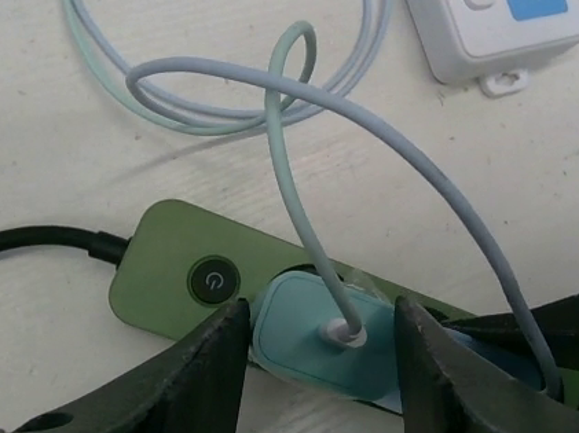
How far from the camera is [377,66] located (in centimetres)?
24.5

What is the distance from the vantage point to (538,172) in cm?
25.5

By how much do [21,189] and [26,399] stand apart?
74mm

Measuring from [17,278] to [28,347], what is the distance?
2.4 centimetres

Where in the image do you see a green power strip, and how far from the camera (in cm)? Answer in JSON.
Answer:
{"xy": [165, 274], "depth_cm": 18.5}

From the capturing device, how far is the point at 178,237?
18.8 centimetres

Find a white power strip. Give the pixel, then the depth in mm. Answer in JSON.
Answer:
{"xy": [483, 3], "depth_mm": 224}

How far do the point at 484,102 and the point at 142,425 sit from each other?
231mm

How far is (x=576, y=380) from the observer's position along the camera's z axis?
0.667ft

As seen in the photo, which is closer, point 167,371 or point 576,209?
point 167,371

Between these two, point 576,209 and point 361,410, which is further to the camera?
point 576,209

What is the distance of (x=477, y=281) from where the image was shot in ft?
0.786

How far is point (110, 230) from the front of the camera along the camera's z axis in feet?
0.687

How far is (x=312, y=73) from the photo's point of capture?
0.236 metres

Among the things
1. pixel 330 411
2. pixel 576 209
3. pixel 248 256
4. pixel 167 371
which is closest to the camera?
pixel 167 371

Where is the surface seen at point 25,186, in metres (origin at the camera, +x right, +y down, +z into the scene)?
(-0.095, -0.011, 0.205)

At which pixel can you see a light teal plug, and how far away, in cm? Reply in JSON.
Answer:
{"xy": [301, 331], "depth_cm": 14.6}

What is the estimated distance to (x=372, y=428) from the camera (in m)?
0.219

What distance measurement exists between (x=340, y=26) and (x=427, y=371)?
0.611 ft

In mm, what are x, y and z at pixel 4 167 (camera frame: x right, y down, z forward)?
(-102, -18, 205)
